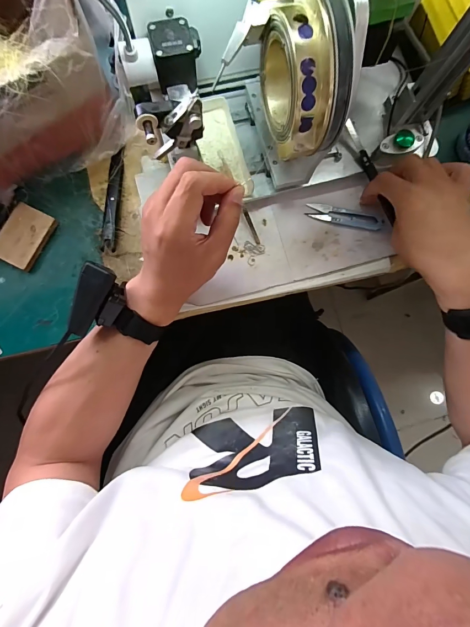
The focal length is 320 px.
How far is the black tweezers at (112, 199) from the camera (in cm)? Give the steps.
Opposite edges: (120, 149), (109, 252)
Real size across the line of sight ~ 13.0 cm
Apparent size = sqrt((120 - 109)**2 + (252 - 149)**2) = 104 px
Distance from the camera = focal length * real size / apparent size = 320 * 13.0 / 104 = 40.0 cm
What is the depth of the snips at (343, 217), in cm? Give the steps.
Opposite edges: (305, 213), (381, 228)
Real size across the line of sight ~ 10.2 cm
Apparent size = sqrt((381 - 305)**2 + (228 - 213)**2) = 77 px
Distance from the camera = focal length * real size / apparent size = 320 * 10.2 / 77 = 42.4 cm
